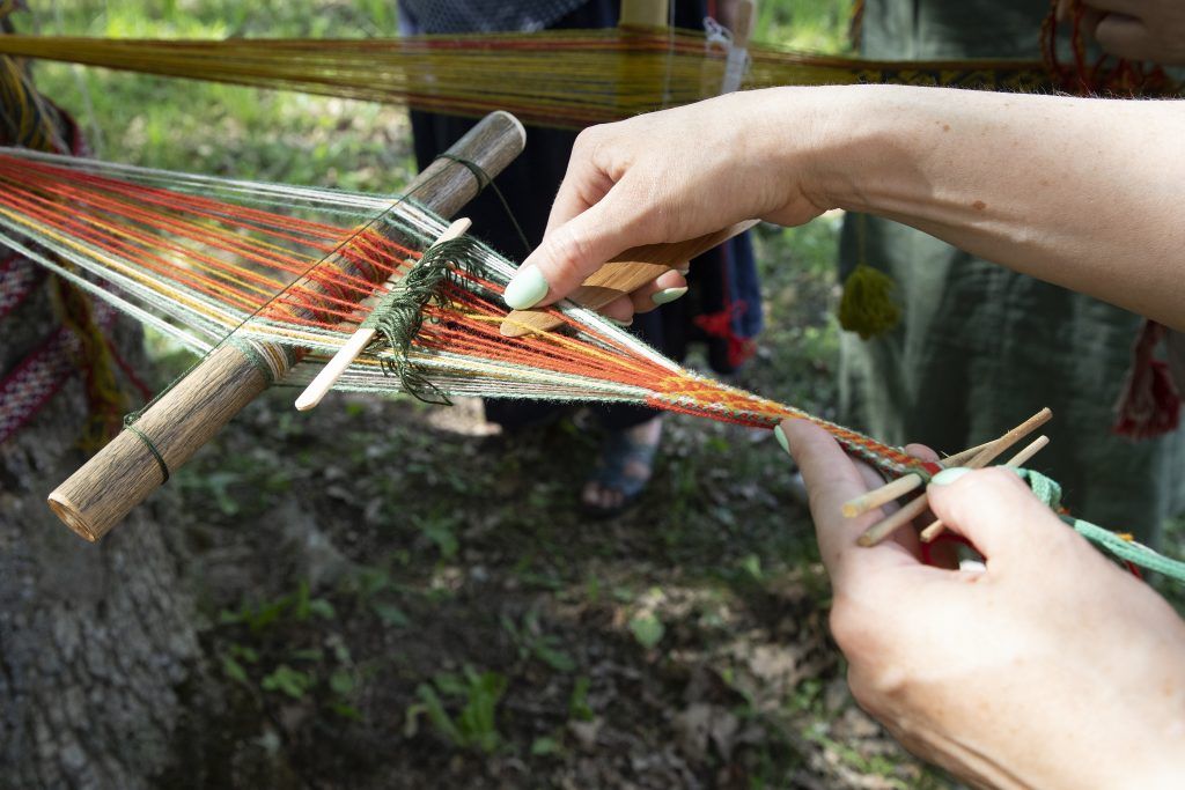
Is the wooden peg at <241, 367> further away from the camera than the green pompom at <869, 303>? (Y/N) N
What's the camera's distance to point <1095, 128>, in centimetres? The depth is 63.1 cm.
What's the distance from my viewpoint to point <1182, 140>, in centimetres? 61.3 cm or so.
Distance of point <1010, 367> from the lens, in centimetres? 126.3 cm from the camera.
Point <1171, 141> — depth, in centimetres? I'd estimate 61.5 cm.
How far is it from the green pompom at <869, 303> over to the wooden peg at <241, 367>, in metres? Just about 0.635 m.
